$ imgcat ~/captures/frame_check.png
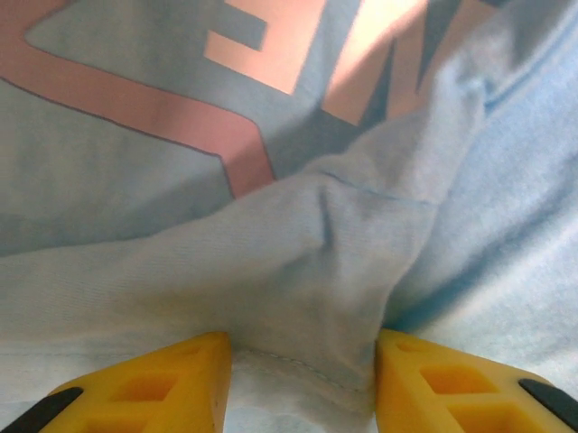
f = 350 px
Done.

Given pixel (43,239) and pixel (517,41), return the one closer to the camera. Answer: Pixel (517,41)
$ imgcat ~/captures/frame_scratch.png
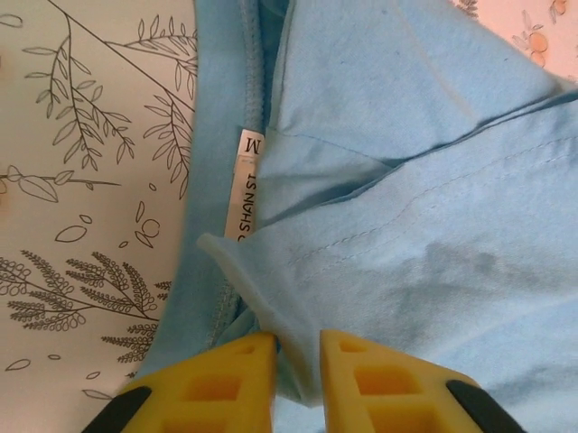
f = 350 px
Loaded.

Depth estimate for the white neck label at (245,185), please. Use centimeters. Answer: Around 13 cm
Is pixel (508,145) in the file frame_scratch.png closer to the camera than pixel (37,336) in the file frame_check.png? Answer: No
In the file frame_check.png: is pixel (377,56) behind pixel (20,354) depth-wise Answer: No
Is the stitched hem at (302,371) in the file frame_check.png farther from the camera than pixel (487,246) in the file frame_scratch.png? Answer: No
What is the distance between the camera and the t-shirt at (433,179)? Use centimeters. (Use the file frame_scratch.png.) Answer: Around 13 cm
